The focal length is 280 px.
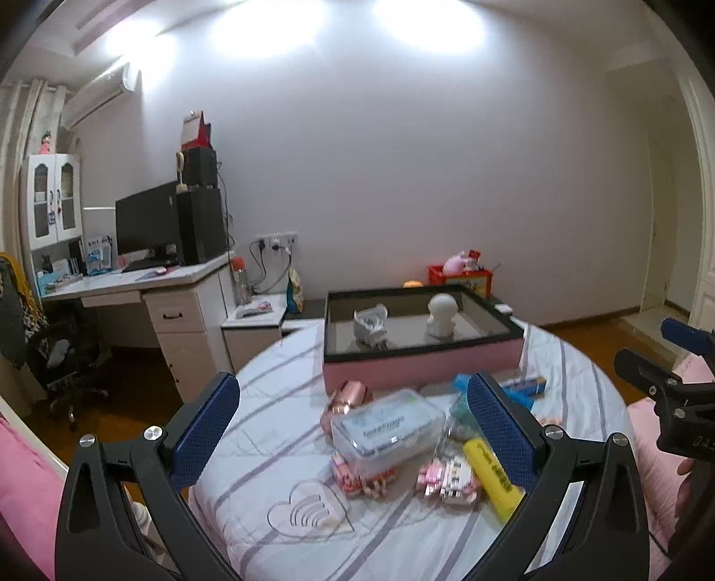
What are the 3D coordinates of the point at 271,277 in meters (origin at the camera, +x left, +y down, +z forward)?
(0.452, -0.096, 1.534)

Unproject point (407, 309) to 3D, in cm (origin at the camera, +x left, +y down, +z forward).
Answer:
(-11.3, 2.9, 54.4)

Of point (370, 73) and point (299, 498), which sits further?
point (370, 73)

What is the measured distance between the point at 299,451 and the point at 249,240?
55.99 inches

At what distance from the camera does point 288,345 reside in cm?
45.5

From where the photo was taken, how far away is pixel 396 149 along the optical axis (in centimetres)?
135.4

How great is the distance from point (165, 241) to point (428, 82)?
5.805ft

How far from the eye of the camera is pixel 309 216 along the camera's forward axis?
57.14 inches

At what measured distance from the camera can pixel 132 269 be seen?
49.61 inches

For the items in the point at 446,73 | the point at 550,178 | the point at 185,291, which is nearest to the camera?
the point at 185,291

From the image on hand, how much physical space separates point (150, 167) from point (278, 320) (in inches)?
52.70

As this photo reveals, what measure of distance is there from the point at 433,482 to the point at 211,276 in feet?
4.05

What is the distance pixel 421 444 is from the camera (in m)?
0.20

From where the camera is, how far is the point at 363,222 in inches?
58.15

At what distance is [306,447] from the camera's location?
245 millimetres

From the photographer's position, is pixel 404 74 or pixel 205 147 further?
pixel 404 74

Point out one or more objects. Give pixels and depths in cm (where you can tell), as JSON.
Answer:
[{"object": "clear plastic case", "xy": [387, 425]}, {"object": "white plug adapter", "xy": [275, 242], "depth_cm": 147.5}, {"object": "monitor", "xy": [148, 224], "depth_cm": 123.8}, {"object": "white round figurine", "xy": [441, 315], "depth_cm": 43.5}, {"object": "copper cup", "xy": [349, 398], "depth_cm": 26.4}, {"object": "yellow highlighter", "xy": [489, 472], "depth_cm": 16.6}]

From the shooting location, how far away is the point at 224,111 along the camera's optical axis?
4.006 ft
